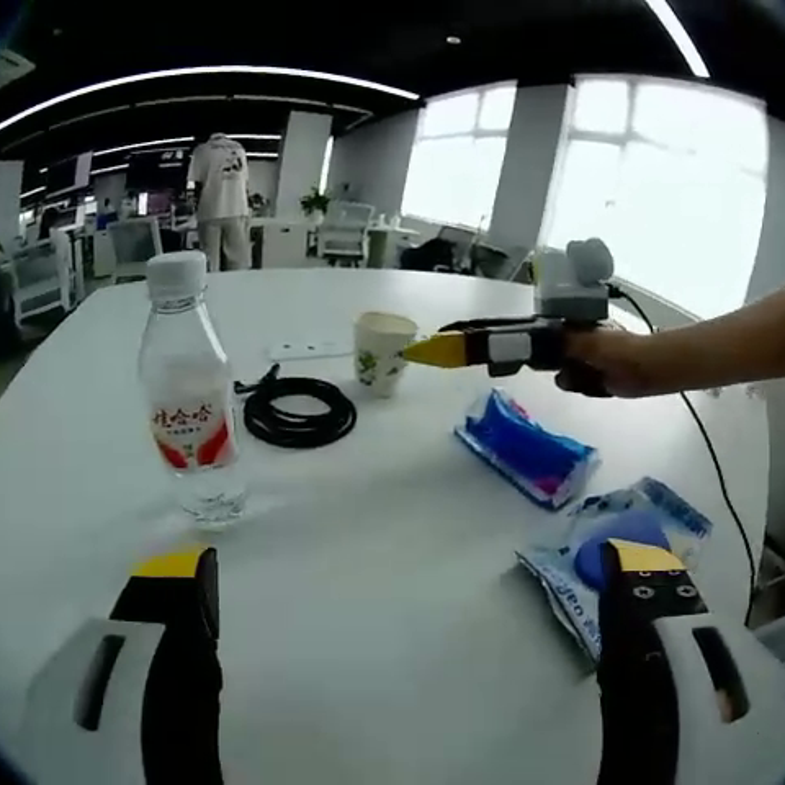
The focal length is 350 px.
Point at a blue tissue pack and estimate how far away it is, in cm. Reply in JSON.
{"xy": [548, 465], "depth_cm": 29.7}
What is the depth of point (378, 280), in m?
0.893
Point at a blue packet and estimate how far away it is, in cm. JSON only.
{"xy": [646, 506], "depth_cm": 26.4}
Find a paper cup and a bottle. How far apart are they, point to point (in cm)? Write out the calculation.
Paper cup: at (381, 334), depth ≈ 34.3 cm
Bottle: at (185, 368), depth ≈ 14.4 cm
Gap in the image plane ≈ 10.1 cm
Depth gap = 34.3 − 14.4 = 19.9 cm
Total distance = √(gap in the image plane² + depth gap²) = √(10.1² + 19.9²) = 22.3 cm
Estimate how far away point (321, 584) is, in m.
0.190
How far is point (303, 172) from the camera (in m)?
4.457
